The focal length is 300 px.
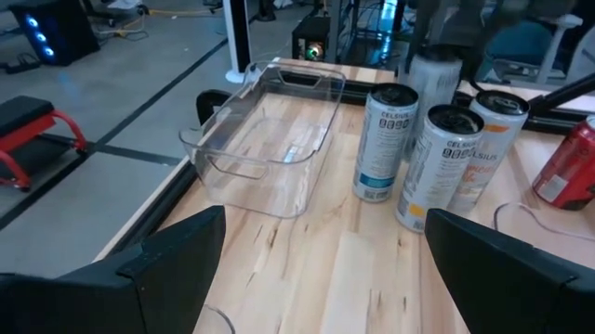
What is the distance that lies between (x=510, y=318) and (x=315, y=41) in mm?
2117

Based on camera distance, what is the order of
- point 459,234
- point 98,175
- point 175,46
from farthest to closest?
point 175,46, point 98,175, point 459,234

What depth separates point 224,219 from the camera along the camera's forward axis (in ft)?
0.350

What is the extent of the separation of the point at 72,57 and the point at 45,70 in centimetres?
25.5

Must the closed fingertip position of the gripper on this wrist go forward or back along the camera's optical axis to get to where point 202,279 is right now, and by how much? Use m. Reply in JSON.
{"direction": "back", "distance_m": 0.023}

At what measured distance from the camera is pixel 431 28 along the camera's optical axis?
0.329m

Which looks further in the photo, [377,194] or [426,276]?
[377,194]

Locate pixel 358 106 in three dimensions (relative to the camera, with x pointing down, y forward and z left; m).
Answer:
(-0.131, 0.620, -0.119)

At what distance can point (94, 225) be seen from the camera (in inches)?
55.39

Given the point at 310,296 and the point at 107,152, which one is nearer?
the point at 310,296

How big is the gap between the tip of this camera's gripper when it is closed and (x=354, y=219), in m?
0.303

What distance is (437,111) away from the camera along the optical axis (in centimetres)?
31.8

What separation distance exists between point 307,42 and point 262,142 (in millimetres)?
1702

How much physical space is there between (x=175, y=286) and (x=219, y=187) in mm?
332

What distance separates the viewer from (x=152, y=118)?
6.821 feet

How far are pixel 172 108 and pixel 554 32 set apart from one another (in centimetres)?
239.9

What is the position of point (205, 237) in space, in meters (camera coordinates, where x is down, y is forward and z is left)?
(0.020, 0.088, 0.028)

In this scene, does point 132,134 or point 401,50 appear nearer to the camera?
point 132,134

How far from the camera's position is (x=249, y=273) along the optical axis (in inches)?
13.52

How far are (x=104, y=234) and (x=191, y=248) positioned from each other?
5.196 feet

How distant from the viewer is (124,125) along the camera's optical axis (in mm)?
2007

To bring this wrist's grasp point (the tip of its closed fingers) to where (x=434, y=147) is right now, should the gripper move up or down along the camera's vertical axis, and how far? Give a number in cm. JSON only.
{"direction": "up", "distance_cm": 4.2}

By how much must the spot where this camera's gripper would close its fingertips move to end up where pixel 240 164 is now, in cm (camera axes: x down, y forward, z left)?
(-2.5, 23.8, 7.9)

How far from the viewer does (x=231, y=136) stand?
1.733ft

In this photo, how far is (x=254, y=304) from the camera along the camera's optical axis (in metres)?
0.317

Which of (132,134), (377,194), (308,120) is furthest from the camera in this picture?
(132,134)

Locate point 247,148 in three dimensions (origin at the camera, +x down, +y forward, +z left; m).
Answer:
(-0.035, 0.515, 0.090)
